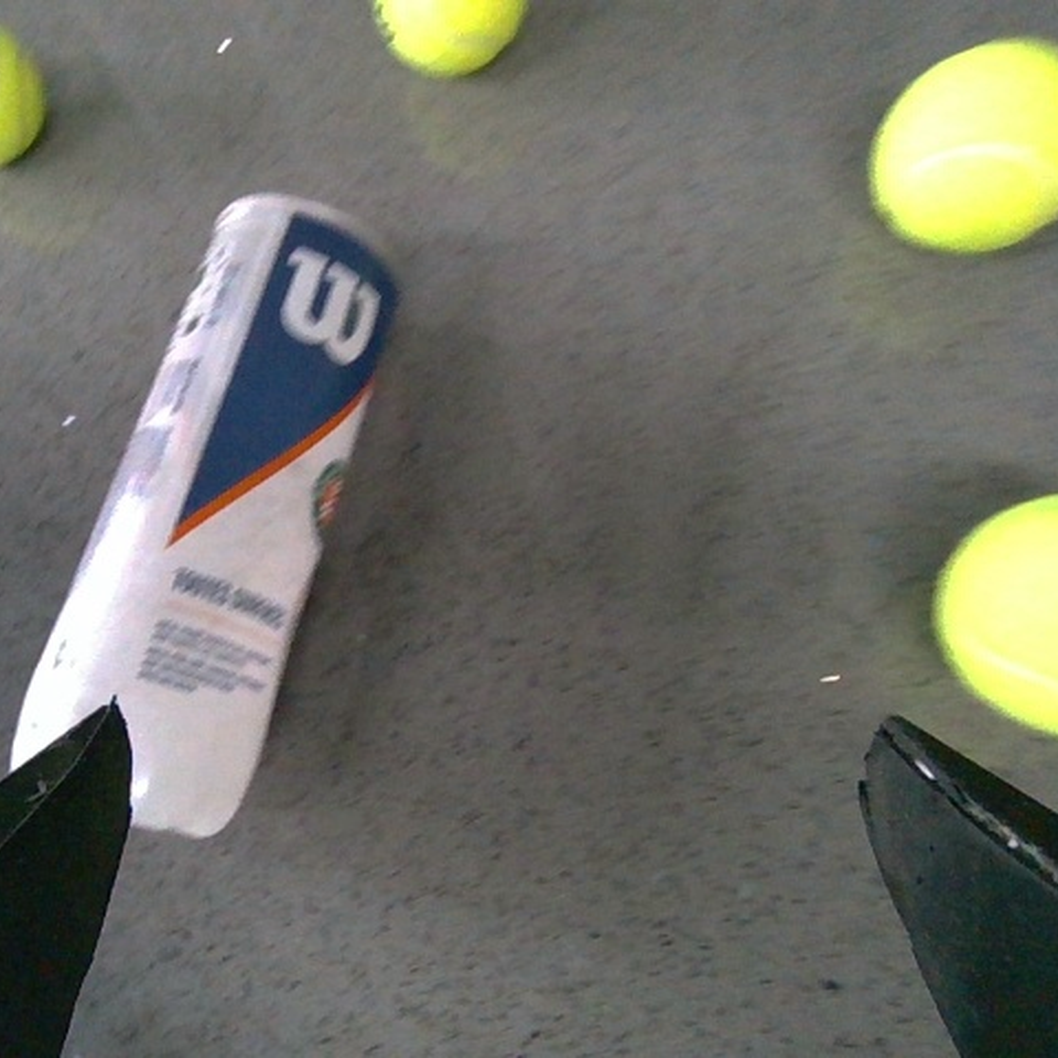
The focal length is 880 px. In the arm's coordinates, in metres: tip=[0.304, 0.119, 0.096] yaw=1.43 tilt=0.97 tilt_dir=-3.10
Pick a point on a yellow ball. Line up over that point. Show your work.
Yellow ball: at (990, 144)
Spot straight below the gripper: (581, 862)
Offset right in the image ~ 0.147 m
Offset up in the image ~ 0.214 m
Image right, in the arm's axes = (cos(yaw), sin(yaw)) = (cos(1.43), sin(1.43)) = (0.140, 0.990)
Image up, in the arm's axes = (-sin(yaw), cos(yaw)) = (-0.990, 0.140)
Move = offset right * image right + offset up * image up = 0.147 * (0.140, 0.990) + 0.214 * (-0.990, 0.140) = (-0.191, 0.175) m
Target = tip + move = (0.304, 0.119) + (-0.191, 0.175) = (0.113, 0.294) m
Length of the move = sqrt((-0.191)**2 + 0.175**2) = 0.259 m
Lined up to begin with (within 0.02 m)? 0.259 >= 0.02, so no
